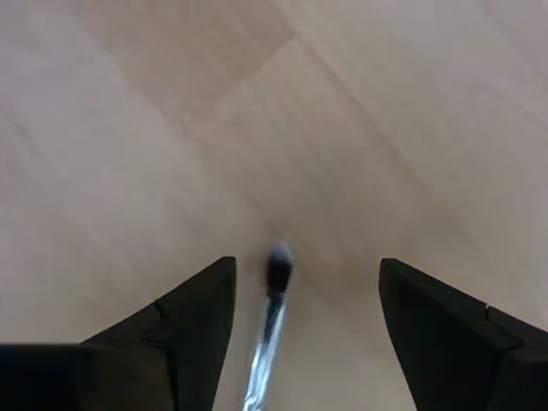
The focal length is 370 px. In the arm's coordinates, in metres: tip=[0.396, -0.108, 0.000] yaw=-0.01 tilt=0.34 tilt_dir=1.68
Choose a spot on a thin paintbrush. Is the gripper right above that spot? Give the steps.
Thin paintbrush: pixel (270, 314)
Going straight down, the gripper lands at: (306, 270)
Offset right in the image: about -0.012 m
Offset up in the image: about -0.014 m
Image right, in the arm's axes = (cos(yaw), sin(yaw)) = (cos(-0.01), sin(-0.01)) = (1.000, -0.010)
Image up, in the arm's axes = (-sin(yaw), cos(yaw)) = (0.010, 1.000)
Move = offset right * image right + offset up * image up = -0.012 * (1.000, -0.010) + (-0.014) * (0.010, 1.000) = (-0.012, -0.014) m
Goal = tip + move = (0.396, -0.108) + (-0.012, -0.014) = (0.384, -0.122) m
Length of the move = sqrt((-0.012)^2 + (-0.014)^2) = 0.018 m
Lined up (within 0.02 m)? 0.018 < 0.02, so yes
